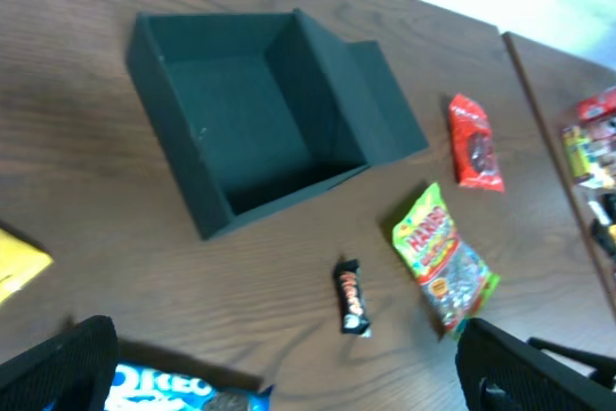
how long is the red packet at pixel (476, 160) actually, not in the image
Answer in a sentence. I'd say 17.0 cm.
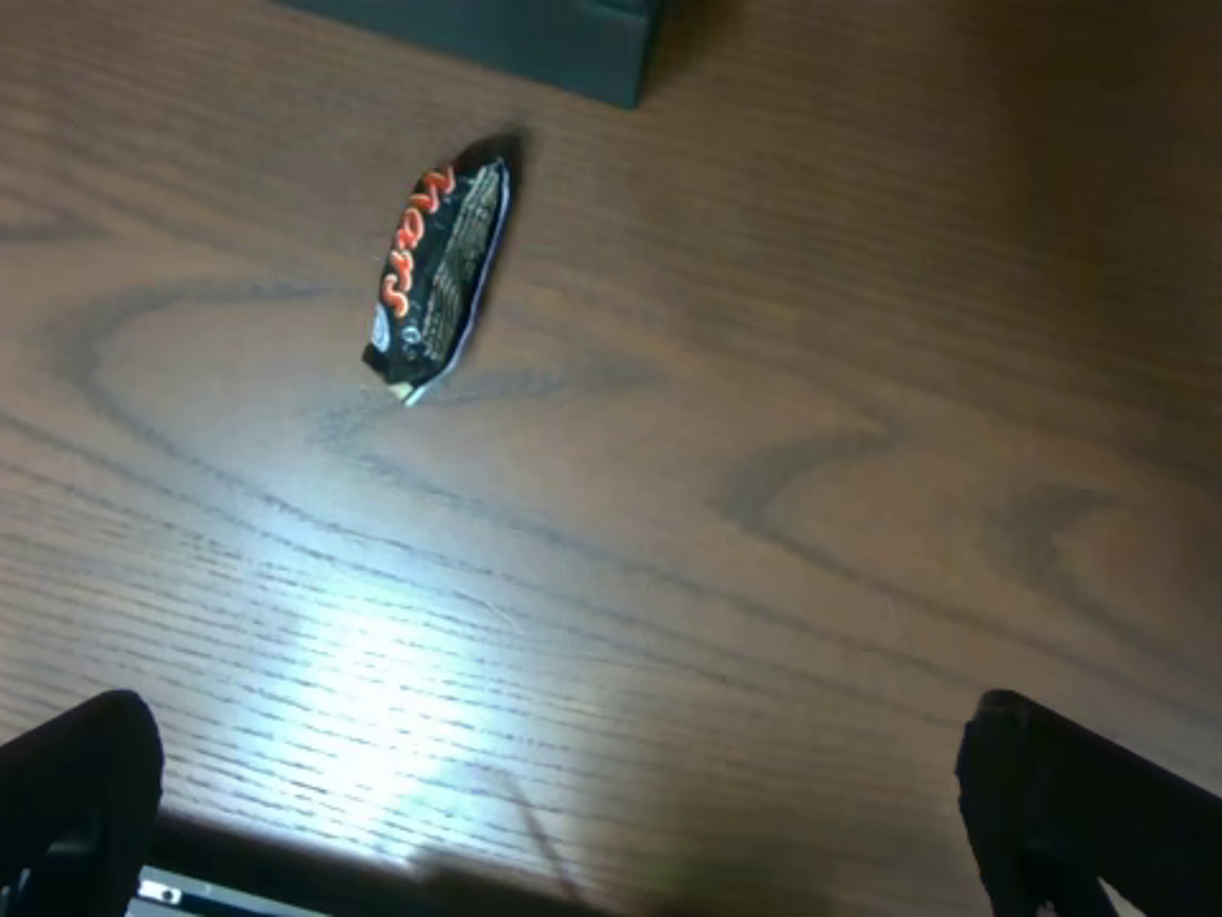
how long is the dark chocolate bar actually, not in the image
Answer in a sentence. I'd say 8.6 cm.
